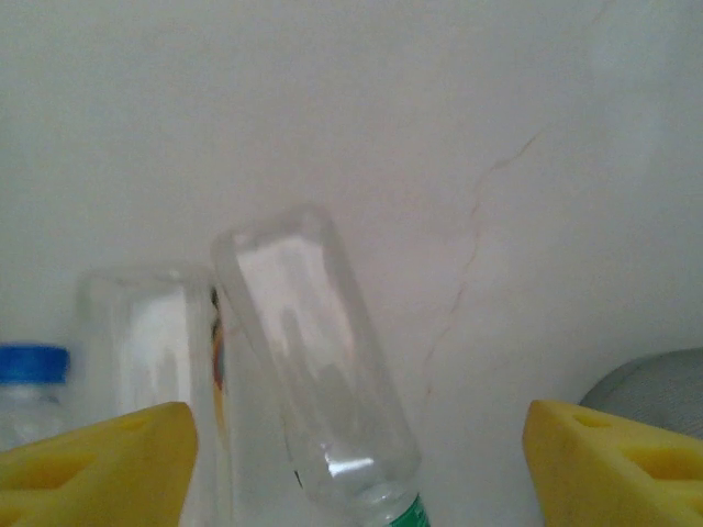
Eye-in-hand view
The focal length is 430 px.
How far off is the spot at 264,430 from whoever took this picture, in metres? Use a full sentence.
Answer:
Measured from the camera, the spot at 264,430 is 0.235 metres away.
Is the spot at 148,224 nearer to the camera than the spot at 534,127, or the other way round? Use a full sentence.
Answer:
Looking at the spot at 534,127 and the spot at 148,224, the camera sits closer to the spot at 148,224.
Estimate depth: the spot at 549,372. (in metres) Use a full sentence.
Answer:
Relative to the camera, the spot at 549,372 sits at a depth of 0.265 metres.
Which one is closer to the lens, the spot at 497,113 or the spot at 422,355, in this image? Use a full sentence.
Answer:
Between the spot at 422,355 and the spot at 497,113, the nearer to the camera turns out to be the spot at 422,355.
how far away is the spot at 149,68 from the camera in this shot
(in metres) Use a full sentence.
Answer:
The spot at 149,68 appears at a camera distance of 0.282 metres.
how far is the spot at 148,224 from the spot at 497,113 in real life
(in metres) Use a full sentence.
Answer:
The straight-line distance between the spot at 497,113 and the spot at 148,224 is 0.246 metres.
